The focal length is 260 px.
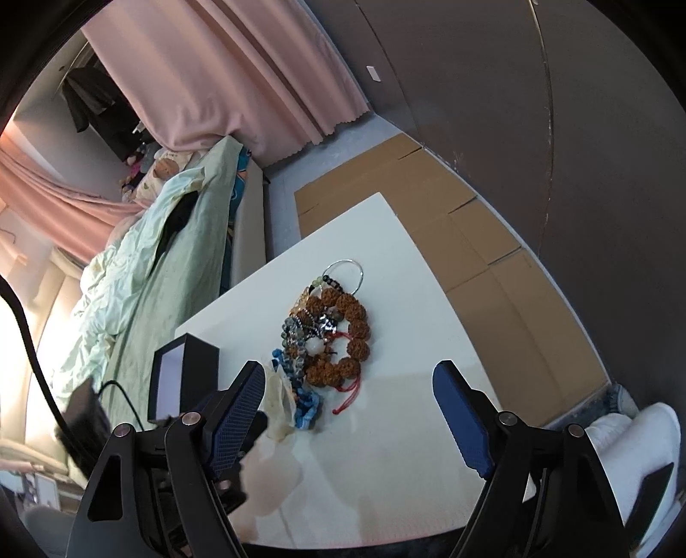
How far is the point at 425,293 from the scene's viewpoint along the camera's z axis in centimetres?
23.2

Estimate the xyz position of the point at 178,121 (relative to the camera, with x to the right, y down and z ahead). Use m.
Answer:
(-0.955, -0.986, 1.027)

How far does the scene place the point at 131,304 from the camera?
646 mm

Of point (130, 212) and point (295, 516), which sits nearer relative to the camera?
point (295, 516)

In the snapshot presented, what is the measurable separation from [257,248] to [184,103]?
1063mm

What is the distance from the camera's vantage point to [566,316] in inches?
19.23

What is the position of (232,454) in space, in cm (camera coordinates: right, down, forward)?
(-3.7, 5.2, 6.9)

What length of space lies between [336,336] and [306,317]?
35 millimetres

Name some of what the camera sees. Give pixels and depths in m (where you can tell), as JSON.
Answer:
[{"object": "thin metal bangle", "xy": [343, 275]}, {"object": "pale green cover", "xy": [142, 279], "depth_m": 0.675}]

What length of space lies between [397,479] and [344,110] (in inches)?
67.30

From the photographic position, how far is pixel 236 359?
315 mm

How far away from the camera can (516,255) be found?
2.063 ft

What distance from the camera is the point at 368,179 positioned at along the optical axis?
1.095m

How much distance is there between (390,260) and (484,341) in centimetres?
45.1

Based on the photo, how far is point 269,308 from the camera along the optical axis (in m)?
0.329

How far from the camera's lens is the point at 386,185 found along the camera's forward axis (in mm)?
1018

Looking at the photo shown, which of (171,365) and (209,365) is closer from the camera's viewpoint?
(209,365)
